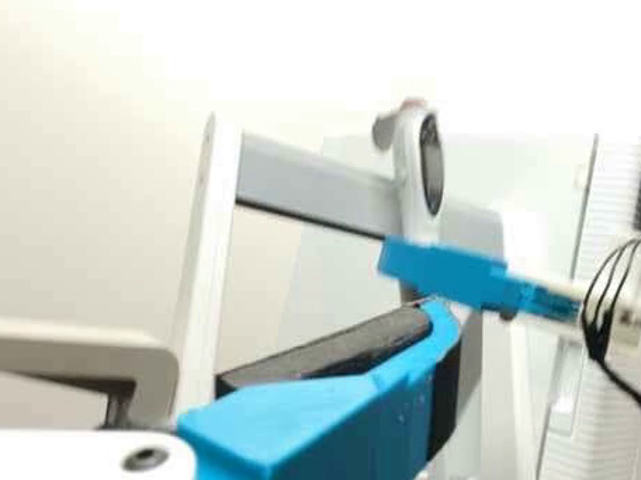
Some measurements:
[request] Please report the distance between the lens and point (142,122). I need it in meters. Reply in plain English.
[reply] Point (142,122) appears at a camera distance of 0.90 m.
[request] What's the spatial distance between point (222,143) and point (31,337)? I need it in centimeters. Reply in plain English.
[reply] The vector from point (222,143) to point (31,337) has a length of 17 cm.
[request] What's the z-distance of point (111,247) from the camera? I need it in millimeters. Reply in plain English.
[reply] The z-distance from the camera to point (111,247) is 892 mm.
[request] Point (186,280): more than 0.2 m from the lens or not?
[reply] yes
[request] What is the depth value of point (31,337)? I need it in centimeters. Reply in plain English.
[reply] In camera coordinates, point (31,337) has a depth of 32 cm.
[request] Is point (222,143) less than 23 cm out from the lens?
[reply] no
